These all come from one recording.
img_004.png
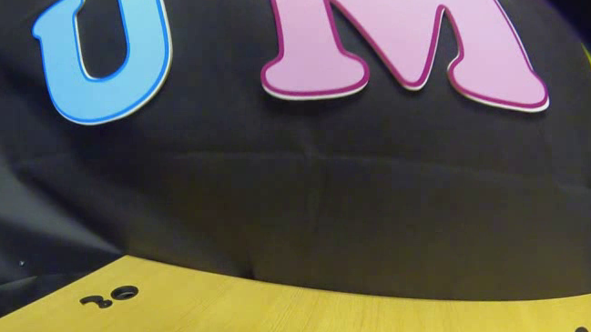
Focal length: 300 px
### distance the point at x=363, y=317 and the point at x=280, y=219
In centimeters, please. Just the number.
20.6

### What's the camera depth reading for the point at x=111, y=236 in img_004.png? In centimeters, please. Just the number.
50.2

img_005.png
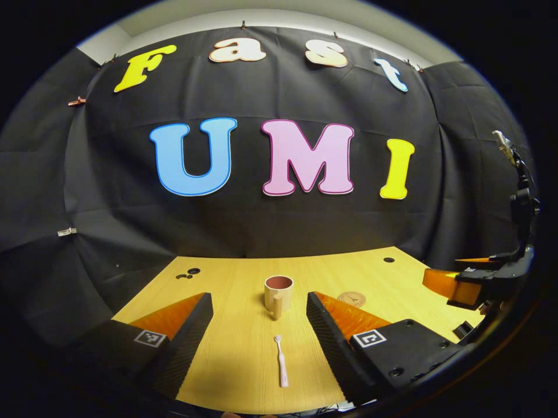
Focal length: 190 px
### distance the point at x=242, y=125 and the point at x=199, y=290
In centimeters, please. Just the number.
66.2

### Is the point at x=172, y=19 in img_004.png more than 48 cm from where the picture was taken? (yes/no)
No.

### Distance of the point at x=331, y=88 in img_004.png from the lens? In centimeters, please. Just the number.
32.2

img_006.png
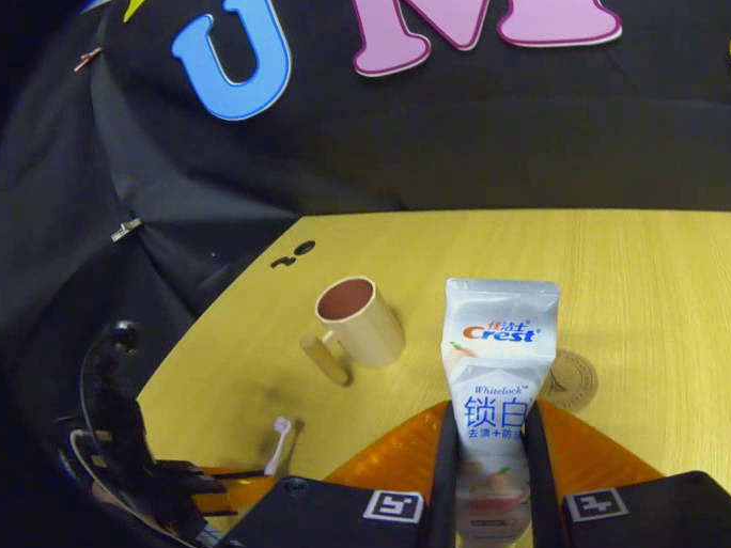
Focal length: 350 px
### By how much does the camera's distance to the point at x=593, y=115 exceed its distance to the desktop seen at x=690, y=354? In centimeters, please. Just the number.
10.7

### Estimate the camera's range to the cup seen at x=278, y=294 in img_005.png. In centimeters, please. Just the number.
41.3

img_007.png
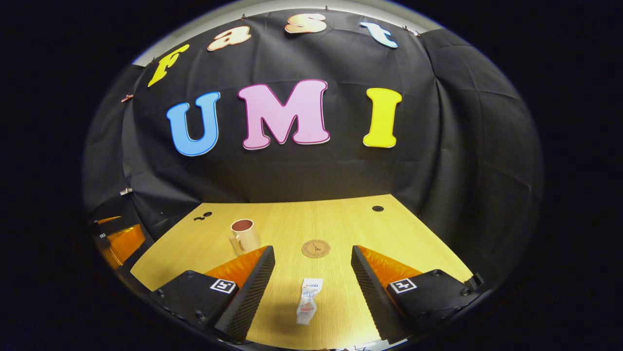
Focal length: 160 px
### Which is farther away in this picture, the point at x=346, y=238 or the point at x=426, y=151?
point at x=426, y=151

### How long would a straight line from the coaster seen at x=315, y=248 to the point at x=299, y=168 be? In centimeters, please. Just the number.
38.2

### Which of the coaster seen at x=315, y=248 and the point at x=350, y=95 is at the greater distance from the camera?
point at x=350, y=95

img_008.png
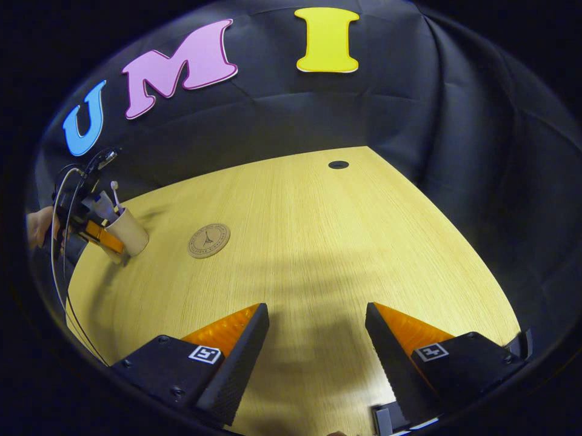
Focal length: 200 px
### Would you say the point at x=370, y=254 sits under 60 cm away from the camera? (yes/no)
Yes.

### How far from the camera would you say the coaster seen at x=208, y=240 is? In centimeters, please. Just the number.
34.8

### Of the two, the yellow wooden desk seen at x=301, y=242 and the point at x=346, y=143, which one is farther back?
point at x=346, y=143

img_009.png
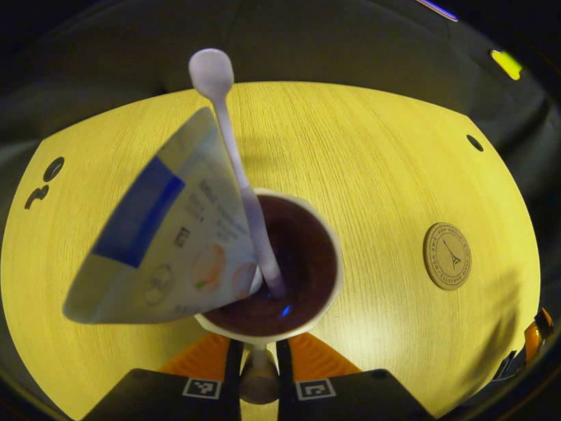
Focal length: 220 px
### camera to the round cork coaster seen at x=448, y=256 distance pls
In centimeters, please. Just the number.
19.9

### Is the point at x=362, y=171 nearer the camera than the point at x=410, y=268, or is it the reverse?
point at x=410, y=268

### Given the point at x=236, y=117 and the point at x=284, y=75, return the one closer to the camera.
point at x=236, y=117

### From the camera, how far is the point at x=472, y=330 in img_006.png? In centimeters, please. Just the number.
11.7

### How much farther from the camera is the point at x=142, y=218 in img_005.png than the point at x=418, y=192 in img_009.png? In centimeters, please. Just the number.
39.1

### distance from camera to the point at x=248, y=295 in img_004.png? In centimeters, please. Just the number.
42.7

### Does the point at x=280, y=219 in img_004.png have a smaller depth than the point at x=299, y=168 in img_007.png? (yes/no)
Yes.

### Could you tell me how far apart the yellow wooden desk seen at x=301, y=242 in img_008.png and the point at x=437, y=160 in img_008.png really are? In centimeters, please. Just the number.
51.3

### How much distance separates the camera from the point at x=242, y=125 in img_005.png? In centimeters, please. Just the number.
59.3

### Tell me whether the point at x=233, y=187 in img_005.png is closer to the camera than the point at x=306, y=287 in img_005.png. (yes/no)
No.

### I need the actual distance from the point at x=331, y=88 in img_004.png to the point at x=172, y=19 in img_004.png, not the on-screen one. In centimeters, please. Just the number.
22.8

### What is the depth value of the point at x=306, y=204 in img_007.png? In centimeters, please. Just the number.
75.7

